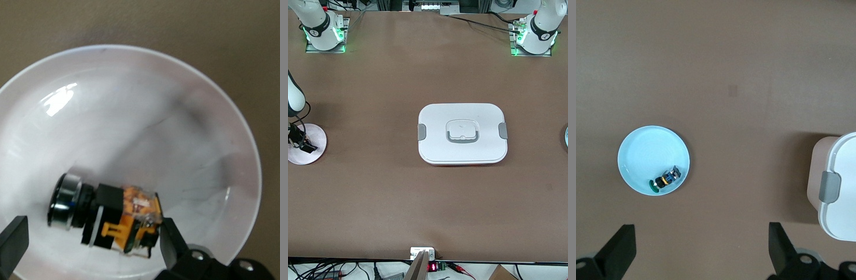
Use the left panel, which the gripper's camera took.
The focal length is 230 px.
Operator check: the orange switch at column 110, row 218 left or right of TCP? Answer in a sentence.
The side of the gripper that the orange switch at column 110, row 218 is on is the right.
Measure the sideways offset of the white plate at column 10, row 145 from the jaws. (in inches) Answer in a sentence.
The lateral shift required before the jaws line up with the white plate at column 10, row 145 is 2.3 inches to the left.
